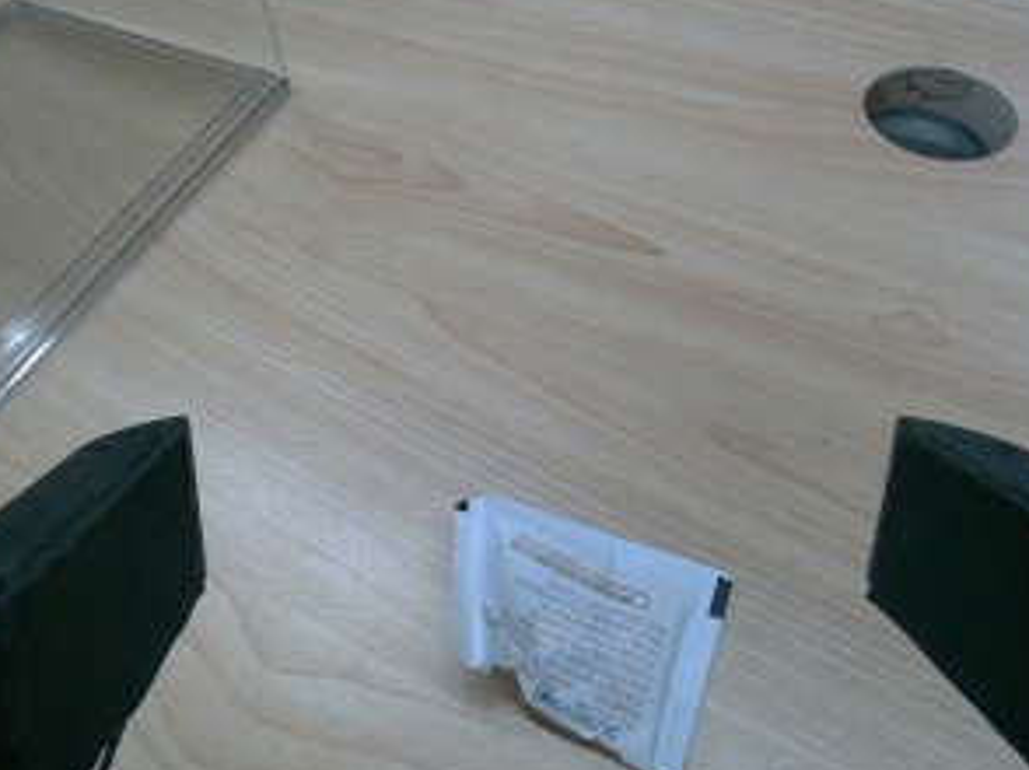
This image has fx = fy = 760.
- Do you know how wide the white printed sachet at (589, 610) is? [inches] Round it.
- Around 2 inches, I'd say.
